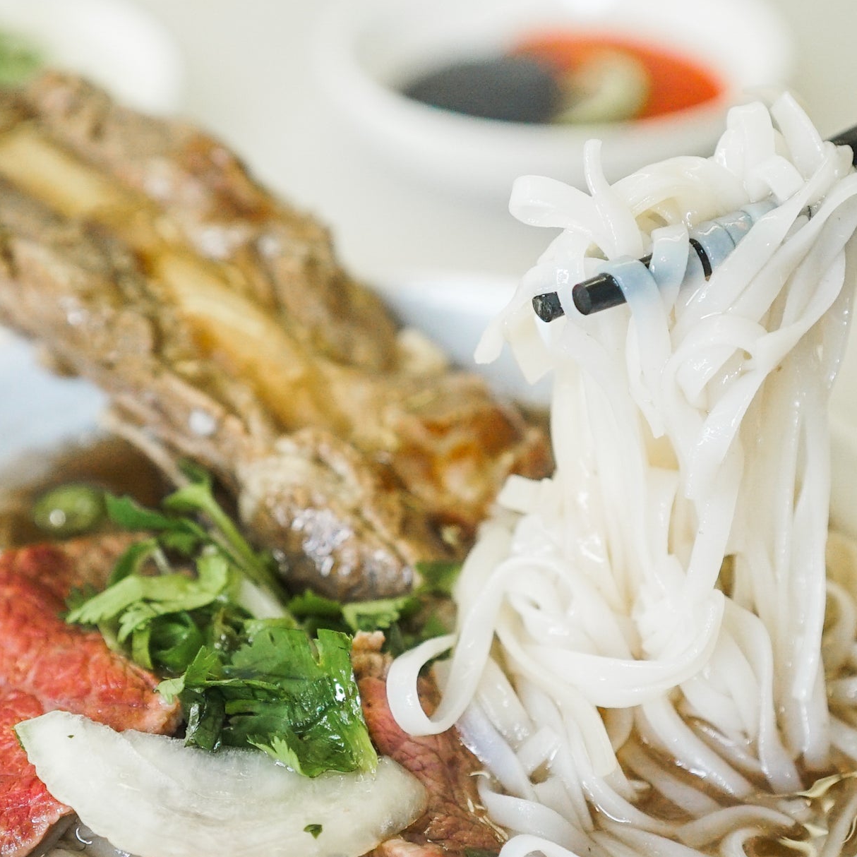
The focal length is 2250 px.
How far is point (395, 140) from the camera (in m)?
0.517
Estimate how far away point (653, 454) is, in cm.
34.1
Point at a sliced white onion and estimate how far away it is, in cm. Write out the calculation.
Location: (217, 800)
Opposite edges: (34, 764), (411, 821)
Size in pixels = √((411 − 34)² + (821 − 764)²) = 381 px
Actual size ≈ 5.3 cm
Distance = focal length × actual size / size in pixels = 2250 × 5.3 / 381 = 31.3 cm
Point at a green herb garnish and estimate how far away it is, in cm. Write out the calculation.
Location: (226, 635)
Opposite edges: (104, 502), (351, 771)
Size in pixels = √((351 − 104)² + (771 − 502)²) = 365 px
Actual size ≈ 5.5 cm
Distance = focal length × actual size / size in pixels = 2250 × 5.5 / 365 = 33.9 cm
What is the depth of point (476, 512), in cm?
37.1
